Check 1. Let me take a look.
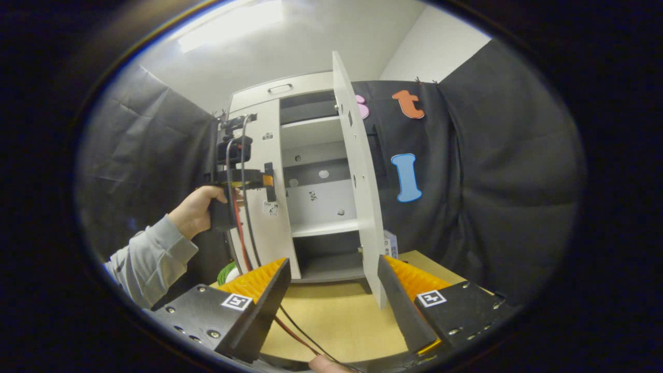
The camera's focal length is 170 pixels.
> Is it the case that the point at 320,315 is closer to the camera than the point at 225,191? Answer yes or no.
no
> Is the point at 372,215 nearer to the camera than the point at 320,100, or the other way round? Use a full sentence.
Of the point at 320,100 and the point at 372,215, the shallower in depth is the point at 372,215.
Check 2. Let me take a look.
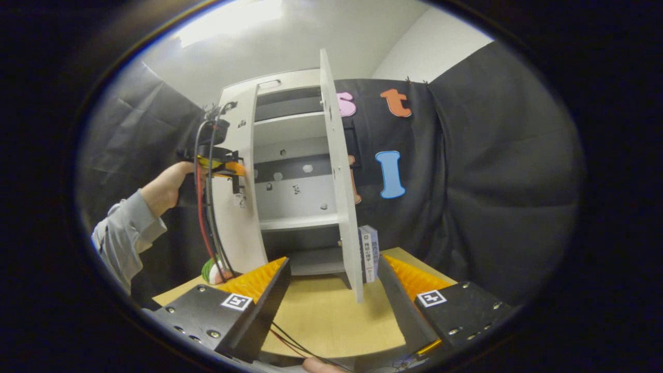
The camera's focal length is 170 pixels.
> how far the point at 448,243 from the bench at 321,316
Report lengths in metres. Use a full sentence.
The distance from the point at 448,243 to the bench at 321,316 is 0.950m.
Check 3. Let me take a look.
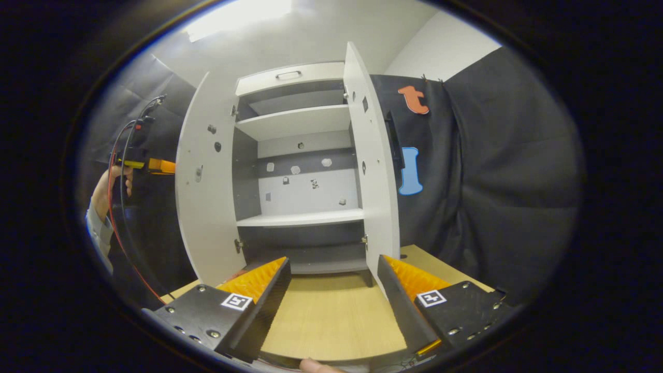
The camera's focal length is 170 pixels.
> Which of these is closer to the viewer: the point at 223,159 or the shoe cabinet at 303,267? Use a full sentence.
The nearer to the camera, of the point at 223,159 and the shoe cabinet at 303,267, is the point at 223,159.
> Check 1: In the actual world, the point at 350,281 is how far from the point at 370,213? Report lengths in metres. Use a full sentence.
A string stretched from the point at 350,281 to the point at 370,213 would measure 0.550m.
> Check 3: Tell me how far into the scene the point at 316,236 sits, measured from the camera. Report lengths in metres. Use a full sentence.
Relative to the camera, the point at 316,236 sits at a depth of 0.856m.
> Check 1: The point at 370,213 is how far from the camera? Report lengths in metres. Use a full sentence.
The camera sees the point at 370,213 at a depth of 0.308m.
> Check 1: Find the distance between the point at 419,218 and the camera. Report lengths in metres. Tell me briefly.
The point at 419,218 sits 0.877m from the camera.
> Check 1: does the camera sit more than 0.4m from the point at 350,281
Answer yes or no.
yes
